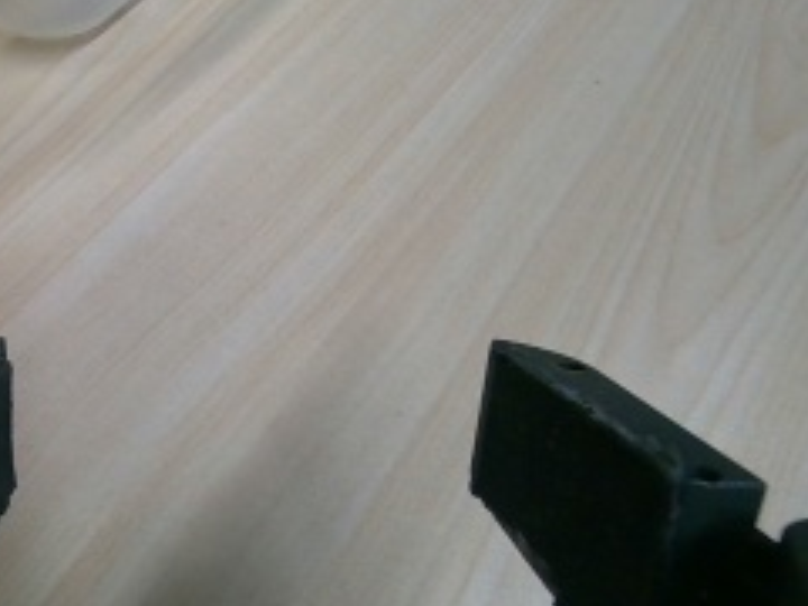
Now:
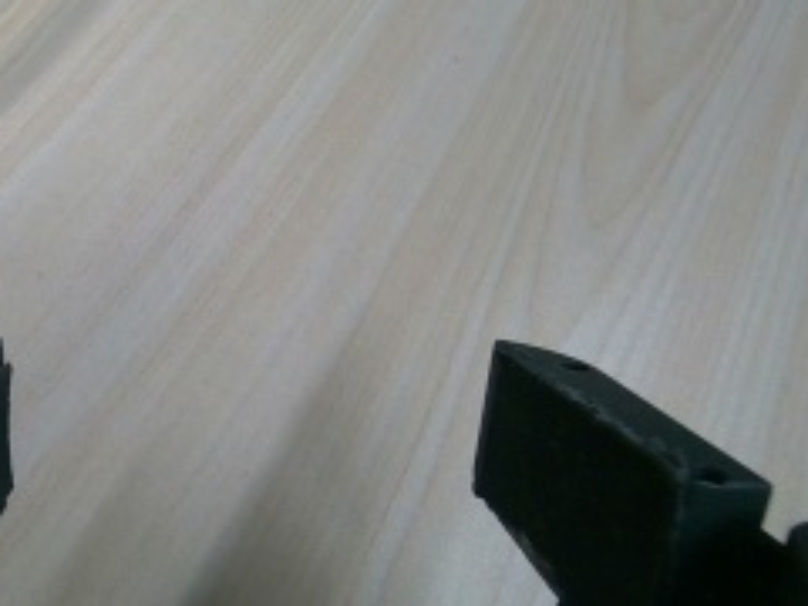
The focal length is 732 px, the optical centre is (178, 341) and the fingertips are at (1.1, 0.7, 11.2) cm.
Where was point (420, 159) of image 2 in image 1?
[563, 165]
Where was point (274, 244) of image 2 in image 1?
[429, 225]
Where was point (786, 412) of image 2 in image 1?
out of view
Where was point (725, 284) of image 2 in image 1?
out of view
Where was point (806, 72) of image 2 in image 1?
out of view
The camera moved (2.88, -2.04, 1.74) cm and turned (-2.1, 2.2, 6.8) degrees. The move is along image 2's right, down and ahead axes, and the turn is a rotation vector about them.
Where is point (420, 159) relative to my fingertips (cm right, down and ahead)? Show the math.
In image 1: (563, 165)
Lens distortion: small
With the camera's turn undone = (563, 165) rotated by (2.1, -2.2, -6.8) degrees = (507, 97)
Parallax in x = 507 - 420 = 87 px
Pixels from centre = 507 - 178 = 329 px
Depth = (focal length * move right - pixels from centre * move ahead) / parallax = (732 * 2.88 - 329 * 1.74) / 87 = (2108.16 - 572.46) / 87 = 1535.7 / 87 = 17.7 cm
Right of the camera = (x - centre x) * depth / focal length = (420 - 178) * 17.7 / 732 = 5.9 cm
Down from the camera = (y - centre y) * depth / focal length = (159 - 341) * 17.7 / 732 = -4.4 cm
From the fingertips = (right, down, depth) - fingertips = (5.9, -4.4, 17.7) - (1.1, 0.7, 11.2) = (4.8, -5.1, 6.5) cm
Between the fingers? no
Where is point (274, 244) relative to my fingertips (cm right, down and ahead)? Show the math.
In image 1: (429, 225)
Lens distortion: small
With the camera's turn undone = (429, 225) rotated by (2.1, -2.2, -6.8) degrees = (383, 172)
Parallax in x = 383 - 274 = 109 px
Pixels from centre = 383 - 178 = 205 px
Depth = (focal length * move right - pixels from centre * move ahead) / parallax = (732 * 2.88 - 205 * 1.74) / 109 = (2108.16 - 356.7) / 109 = 1751.46 / 109 = 16.1 cm
Right of the camera = (x - centre x) * depth / focal length = (274 - 178) * 16.1 / 732 = 2.1 cm
Down from the camera = (y - centre y) * depth / focal length = (244 - 341) * 16.1 / 732 = -2.1 cm
From the fingertips = (right, down, depth) - fingertips = (2.1, -2.1, 16.1) - (1.1, 0.7, 11.2) = (1.0, -2.8, 4.9) cm
Between the fingers? no
